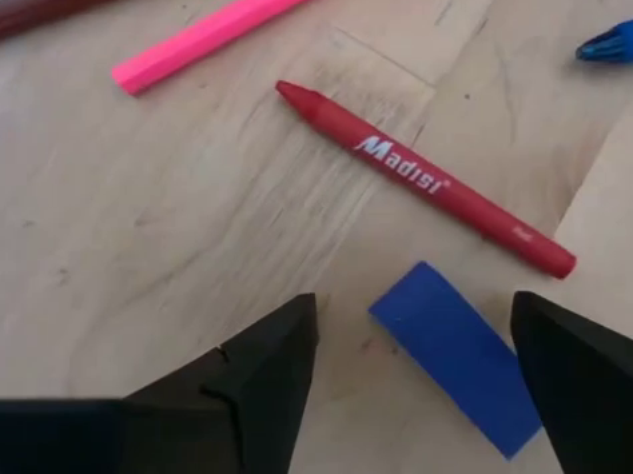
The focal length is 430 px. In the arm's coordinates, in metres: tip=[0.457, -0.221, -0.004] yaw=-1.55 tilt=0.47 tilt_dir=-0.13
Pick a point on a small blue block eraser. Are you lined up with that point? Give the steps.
Small blue block eraser: pixel (456, 357)
Spot straight below the gripper: (413, 309)
Offset right in the image ≈ 0.010 m
Offset up in the image ≈ -0.011 m
Image right, in the arm's axes = (cos(yaw), sin(yaw)) = (cos(-1.55), sin(-1.55)) = (0.021, -1.000)
Image up, in the arm's axes = (-sin(yaw), cos(yaw)) = (1.000, 0.021)
Move = offset right · image right + offset up · image up = 0.010 · (0.021, -1.000) + (-0.011) · (1.000, 0.021) = (-0.011, -0.010) m
Goal = tip + move = (0.457, -0.221) + (-0.011, -0.010) = (0.446, -0.231) m
Length of the move = √((-0.011)² + (-0.010)²) = 0.015 m
Lined up (within 0.02 m)? 0.015 < 0.02, so yes
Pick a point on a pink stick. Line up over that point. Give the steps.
Pink stick: pixel (208, 36)
Spot straight below the gripper: (413, 309)
Offset right in the image ≈ -0.052 m
Offset up in the image ≈ 0.067 m
Image right, in the arm's axes = (cos(yaw), sin(yaw)) = (cos(-1.55), sin(-1.55)) = (0.021, -1.000)
Image up, in the arm's axes = (-sin(yaw), cos(yaw)) = (1.000, 0.021)
Move = offset right · image right + offset up · image up = -0.052 · (0.021, -1.000) + 0.067 · (1.000, 0.021) = (0.066, 0.053) m
Goal = tip + move = (0.457, -0.221) + (0.066, 0.053) = (0.523, -0.168) m
Length of the move = √(0.066² + 0.053²) = 0.085 m
Lined up before moving (within 0.02 m)? 0.085 ≥ 0.02, so no
